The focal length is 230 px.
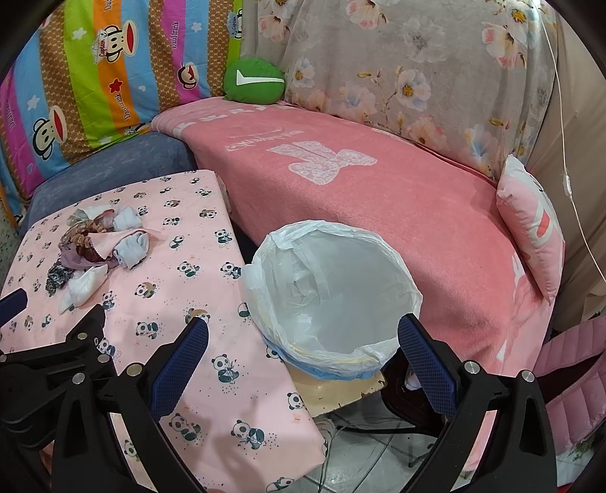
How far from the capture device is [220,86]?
0.993 metres

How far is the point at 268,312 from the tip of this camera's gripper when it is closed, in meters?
0.150

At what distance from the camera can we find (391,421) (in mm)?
759

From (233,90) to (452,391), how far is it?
1.395m

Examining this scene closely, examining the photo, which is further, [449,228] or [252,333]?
[449,228]

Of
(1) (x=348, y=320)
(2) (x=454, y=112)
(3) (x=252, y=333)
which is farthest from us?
(2) (x=454, y=112)

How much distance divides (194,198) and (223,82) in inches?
39.85

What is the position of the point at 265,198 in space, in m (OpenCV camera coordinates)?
(-0.090, -0.130, 0.525)

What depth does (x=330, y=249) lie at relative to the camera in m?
0.427

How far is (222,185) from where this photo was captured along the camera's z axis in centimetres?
61.2

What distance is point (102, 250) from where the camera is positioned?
0.266 m

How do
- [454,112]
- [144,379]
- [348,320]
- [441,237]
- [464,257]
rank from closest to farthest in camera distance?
[144,379] → [464,257] → [441,237] → [348,320] → [454,112]

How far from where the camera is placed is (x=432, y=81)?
594mm

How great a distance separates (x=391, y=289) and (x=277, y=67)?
131.6cm

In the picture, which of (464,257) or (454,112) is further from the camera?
(454,112)

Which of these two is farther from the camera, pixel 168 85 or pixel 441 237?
pixel 168 85

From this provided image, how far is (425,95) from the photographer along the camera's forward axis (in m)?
0.653

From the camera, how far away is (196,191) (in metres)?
0.475

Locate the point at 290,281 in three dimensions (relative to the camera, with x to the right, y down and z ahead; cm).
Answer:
(-2.7, 4.9, 44.4)

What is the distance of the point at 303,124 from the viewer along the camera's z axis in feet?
2.570

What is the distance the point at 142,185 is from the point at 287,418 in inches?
23.37

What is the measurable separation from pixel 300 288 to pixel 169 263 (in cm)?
26.0

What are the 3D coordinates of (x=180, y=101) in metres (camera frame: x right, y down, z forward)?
(-0.618, -0.768, 0.870)

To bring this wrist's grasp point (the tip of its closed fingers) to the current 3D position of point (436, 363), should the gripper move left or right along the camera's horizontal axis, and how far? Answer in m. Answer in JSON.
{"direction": "right", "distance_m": 0.049}

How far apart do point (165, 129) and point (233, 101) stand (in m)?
0.461

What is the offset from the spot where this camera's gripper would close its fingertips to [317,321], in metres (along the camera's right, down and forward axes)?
(0.027, 0.106, 0.367)

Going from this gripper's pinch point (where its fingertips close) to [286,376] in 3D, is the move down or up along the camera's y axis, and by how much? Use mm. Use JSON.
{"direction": "down", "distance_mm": 100}
